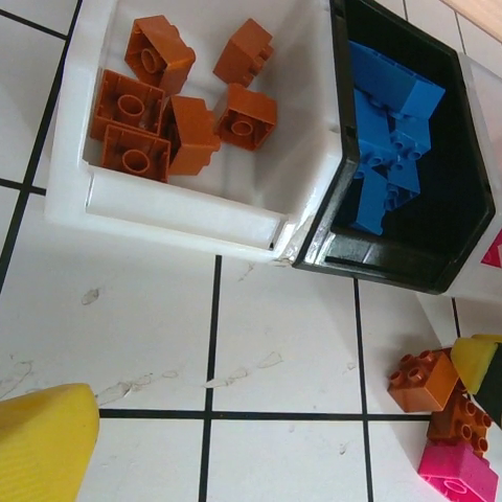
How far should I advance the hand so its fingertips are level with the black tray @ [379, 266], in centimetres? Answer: About 15.5 cm along the axis.
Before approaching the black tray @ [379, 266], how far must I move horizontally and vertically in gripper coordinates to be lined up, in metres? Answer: Shift 0.050 m to the right and 0.047 m down.
